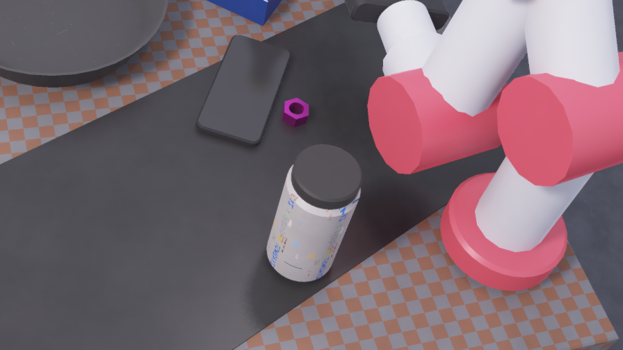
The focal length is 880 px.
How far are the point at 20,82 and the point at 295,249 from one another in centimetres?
34.1

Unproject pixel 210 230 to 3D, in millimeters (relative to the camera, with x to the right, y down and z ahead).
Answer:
(-95, 53, 831)

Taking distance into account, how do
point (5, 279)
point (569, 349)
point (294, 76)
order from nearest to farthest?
point (5, 279), point (569, 349), point (294, 76)

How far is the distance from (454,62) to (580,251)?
52.46 inches

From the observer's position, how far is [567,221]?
6.612ft

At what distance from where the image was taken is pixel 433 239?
877mm

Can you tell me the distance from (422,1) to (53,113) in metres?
0.39

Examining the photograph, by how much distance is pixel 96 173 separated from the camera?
0.84m

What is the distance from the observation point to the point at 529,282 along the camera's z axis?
2.771 feet

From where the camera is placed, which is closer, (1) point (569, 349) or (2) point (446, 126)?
(2) point (446, 126)

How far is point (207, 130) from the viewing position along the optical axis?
35.17 inches

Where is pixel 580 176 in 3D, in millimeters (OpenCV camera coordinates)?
(221, 1, 726)

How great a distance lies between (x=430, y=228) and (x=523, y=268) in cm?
10.2

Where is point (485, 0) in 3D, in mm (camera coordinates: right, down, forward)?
(142, -143, 722)

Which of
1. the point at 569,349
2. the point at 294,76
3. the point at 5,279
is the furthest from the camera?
the point at 294,76

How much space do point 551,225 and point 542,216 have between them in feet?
0.10

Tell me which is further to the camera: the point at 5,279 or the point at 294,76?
the point at 294,76

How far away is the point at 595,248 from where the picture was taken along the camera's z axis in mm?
1985

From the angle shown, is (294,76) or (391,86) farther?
(294,76)

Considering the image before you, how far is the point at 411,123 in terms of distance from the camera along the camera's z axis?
77.5 cm

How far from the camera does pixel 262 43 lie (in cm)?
97.6

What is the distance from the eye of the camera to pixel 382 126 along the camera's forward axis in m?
0.82
